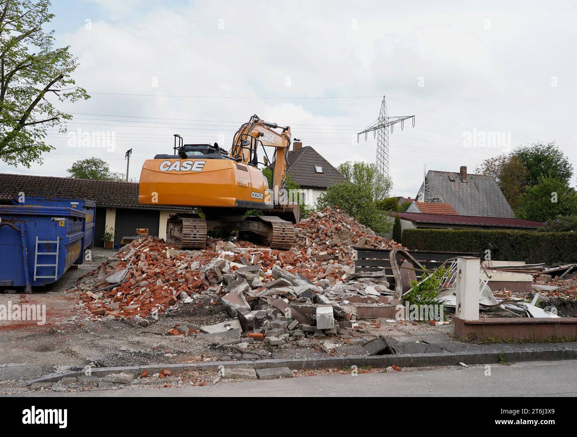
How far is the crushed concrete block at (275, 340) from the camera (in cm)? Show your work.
Edges: (264, 341), (283, 341)
Actual size ≈ 28.7 cm
Apparent size = 283 - 264 = 19 px
Focal length ≈ 450 px
Depth = focal length * actual size / apparent size = 450 * 28.7 / 19 = 679.7 cm
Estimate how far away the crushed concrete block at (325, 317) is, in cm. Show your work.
Edges: (325, 306), (325, 329)
Actual size ≈ 36.2 cm
Apparent size = 329 - 306 = 23 px
Depth = focal length * actual size / apparent size = 450 * 36.2 / 23 = 708.3 cm
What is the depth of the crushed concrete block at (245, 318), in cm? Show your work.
Edges: (241, 307), (250, 331)
Actual size ≈ 42.1 cm
Apparent size = sqrt((250 - 241)^2 + (331 - 307)^2) = 26 px
Depth = focal length * actual size / apparent size = 450 * 42.1 / 26 = 728.7 cm
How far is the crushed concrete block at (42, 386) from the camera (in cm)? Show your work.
Edges: (30, 386), (51, 386)
Actual size ≈ 24.0 cm
Apparent size = 51 - 30 = 21 px
Depth = focal length * actual size / apparent size = 450 * 24.0 / 21 = 514.3 cm
